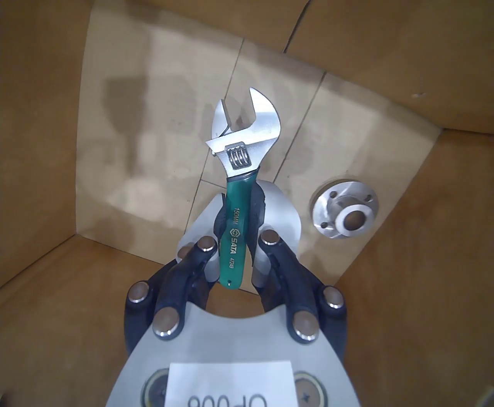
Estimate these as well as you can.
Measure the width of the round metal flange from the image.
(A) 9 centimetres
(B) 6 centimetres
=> B
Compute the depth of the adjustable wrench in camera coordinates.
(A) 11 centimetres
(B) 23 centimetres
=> A
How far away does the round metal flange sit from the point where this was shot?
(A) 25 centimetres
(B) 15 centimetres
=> B
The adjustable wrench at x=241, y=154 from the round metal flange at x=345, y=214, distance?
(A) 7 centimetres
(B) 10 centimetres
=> B
